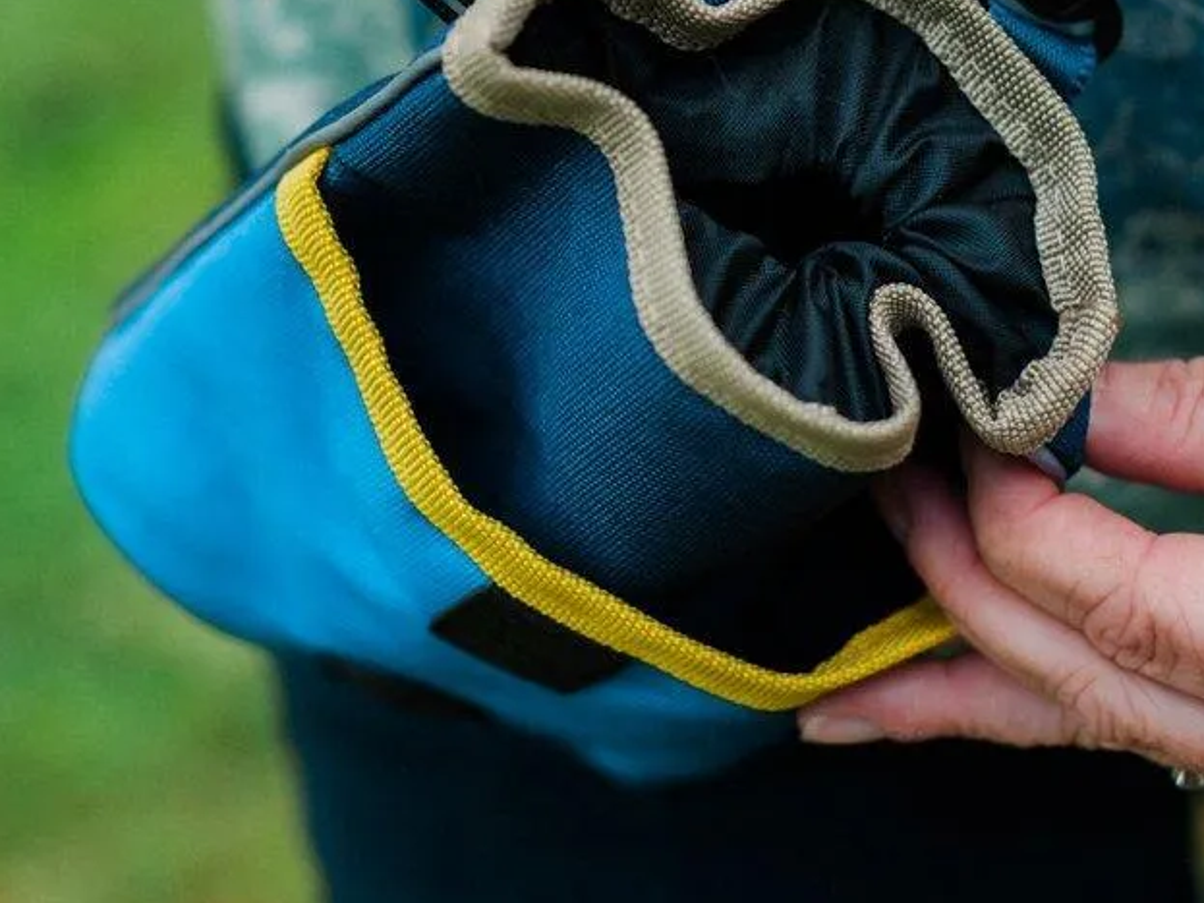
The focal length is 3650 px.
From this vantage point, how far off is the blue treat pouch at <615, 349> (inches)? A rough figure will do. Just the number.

21

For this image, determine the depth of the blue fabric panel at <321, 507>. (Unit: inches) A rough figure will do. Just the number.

24

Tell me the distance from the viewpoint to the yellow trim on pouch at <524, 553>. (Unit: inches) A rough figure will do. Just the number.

22

